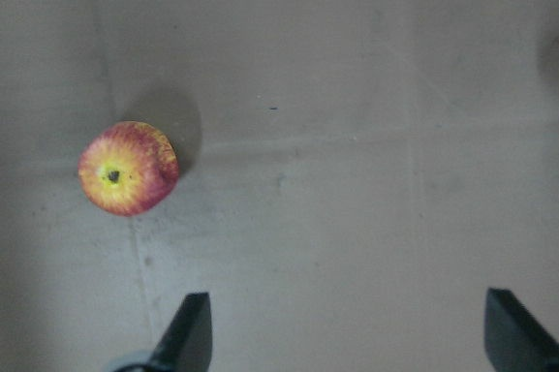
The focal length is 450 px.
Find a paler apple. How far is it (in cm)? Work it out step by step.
Location: (128, 169)
Edges: (89, 198), (168, 139)
Apparent size = sqrt((168 - 89)**2 + (198 - 139)**2) = 99 px
Physical size ~ 7.0 cm
Depth = focal length * physical size / apparent size = 450 * 7.0 / 99 = 31.8 cm
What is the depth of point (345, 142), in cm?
38.0
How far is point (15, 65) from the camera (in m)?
0.369
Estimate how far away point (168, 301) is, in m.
0.401
